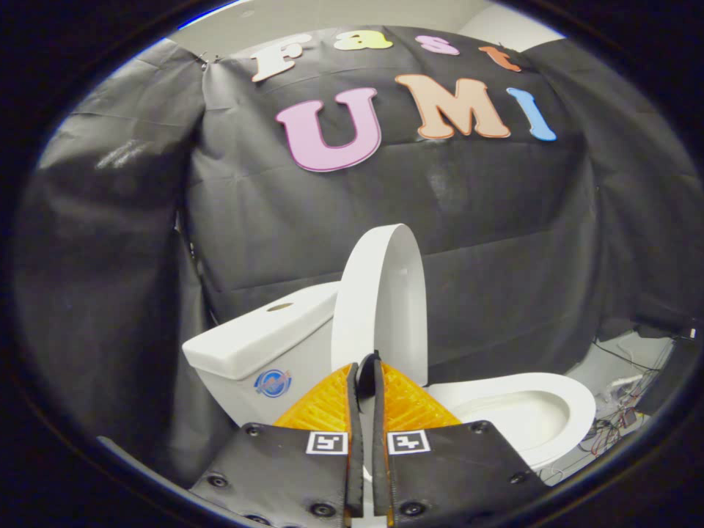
[INFO] the open seat located at <542, 389> depth value: 30.7 cm
[INFO] depth of the surface at <244, 285>: 68.1 cm
[INFO] distance camera to the surface at <422, 435>: 5.8 cm
[INFO] the surface at <405, 152> z-depth: 60.5 cm
[INFO] range to the surface at <523, 264>: 64.3 cm
